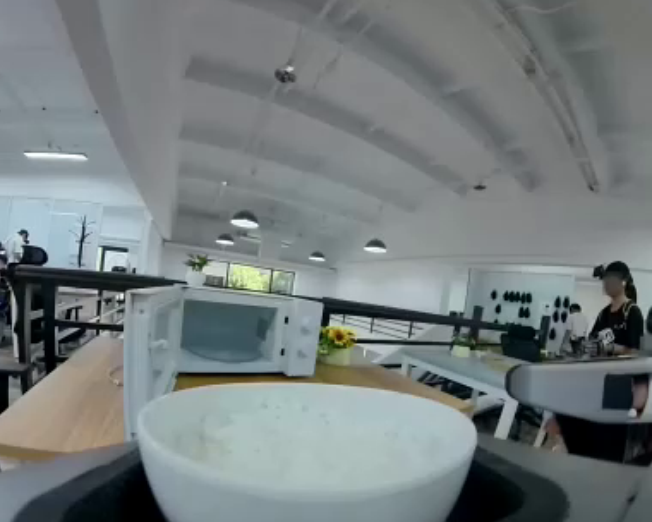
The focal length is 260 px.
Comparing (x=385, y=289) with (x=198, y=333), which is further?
(x=385, y=289)

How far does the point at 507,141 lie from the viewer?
11.938 ft

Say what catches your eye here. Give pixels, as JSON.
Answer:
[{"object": "bowl", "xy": [307, 478]}]

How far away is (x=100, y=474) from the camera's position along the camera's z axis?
4.6 centimetres

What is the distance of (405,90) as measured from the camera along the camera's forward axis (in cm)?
306.0

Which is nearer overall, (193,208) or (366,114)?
(366,114)

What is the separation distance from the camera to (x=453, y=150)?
4.115 meters

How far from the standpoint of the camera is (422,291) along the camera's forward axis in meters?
6.473

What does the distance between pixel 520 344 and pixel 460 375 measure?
6.412 feet

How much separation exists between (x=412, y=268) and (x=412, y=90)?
438.0 centimetres

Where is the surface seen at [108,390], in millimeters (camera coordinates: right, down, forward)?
(-505, 278, 429)

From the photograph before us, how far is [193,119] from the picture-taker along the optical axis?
3.723m

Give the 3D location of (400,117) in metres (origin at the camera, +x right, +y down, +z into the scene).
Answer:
(1.081, -2.098, 3.638)

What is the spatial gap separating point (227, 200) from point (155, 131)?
10.938ft

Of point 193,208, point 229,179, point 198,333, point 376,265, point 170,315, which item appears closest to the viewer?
point 170,315

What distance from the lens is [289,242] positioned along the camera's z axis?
663.1 centimetres

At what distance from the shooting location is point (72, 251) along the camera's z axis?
3.197 m

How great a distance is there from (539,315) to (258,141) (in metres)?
7.215
